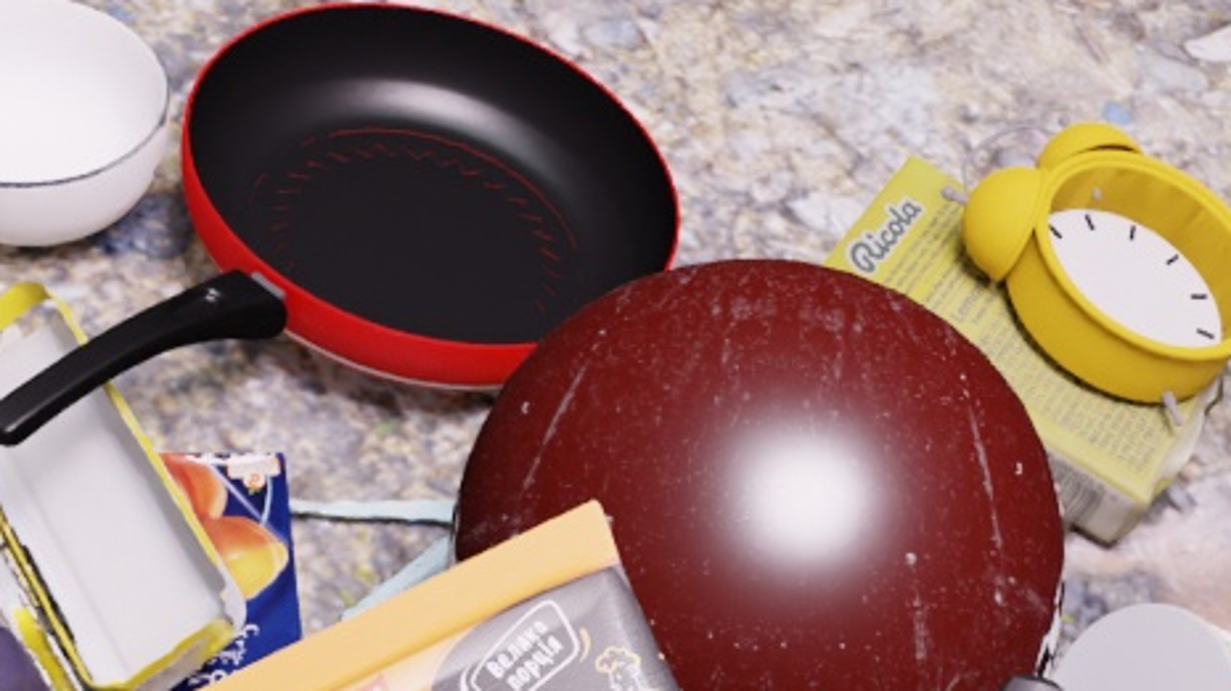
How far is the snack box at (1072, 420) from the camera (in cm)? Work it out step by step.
Opposite edges: (855, 221), (1169, 484)
Real span ~ 18.1 cm
Span in the image = sqrt((1169 - 855)**2 + (484 - 221)**2) = 410 px
Focal length ~ 2430 px
Depth = focal length * real span / span in the image = 2430 * 18.1 / 410 = 107.3 cm
